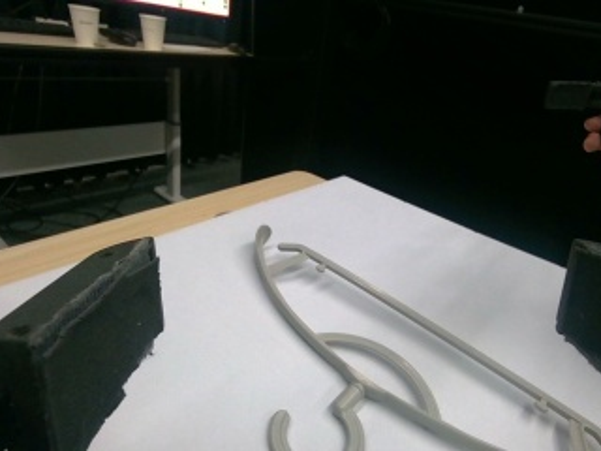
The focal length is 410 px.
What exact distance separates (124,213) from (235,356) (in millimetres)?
1791

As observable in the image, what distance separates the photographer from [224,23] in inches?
74.03

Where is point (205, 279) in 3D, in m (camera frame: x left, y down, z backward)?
(0.095, 0.054, -0.420)

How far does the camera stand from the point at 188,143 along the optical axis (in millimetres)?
2505

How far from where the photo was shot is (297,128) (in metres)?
1.507

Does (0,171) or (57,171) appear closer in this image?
(0,171)

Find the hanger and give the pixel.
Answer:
(393, 357)

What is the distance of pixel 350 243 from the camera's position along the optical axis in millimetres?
518

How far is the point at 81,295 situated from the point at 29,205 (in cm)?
220.3

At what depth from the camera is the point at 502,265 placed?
520 mm

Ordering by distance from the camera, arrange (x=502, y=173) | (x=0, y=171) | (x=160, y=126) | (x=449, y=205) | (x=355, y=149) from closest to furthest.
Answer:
(x=502, y=173) → (x=449, y=205) → (x=355, y=149) → (x=0, y=171) → (x=160, y=126)

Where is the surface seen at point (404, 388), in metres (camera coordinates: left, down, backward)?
(-0.086, 0.134, -0.331)

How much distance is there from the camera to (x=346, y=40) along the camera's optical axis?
1.259 meters

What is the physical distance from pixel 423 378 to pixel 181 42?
5.451 feet

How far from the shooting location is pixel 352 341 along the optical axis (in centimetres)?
36.2

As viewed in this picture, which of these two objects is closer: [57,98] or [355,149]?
[355,149]

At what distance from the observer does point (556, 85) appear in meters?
0.355

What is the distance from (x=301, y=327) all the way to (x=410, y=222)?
11.62 inches
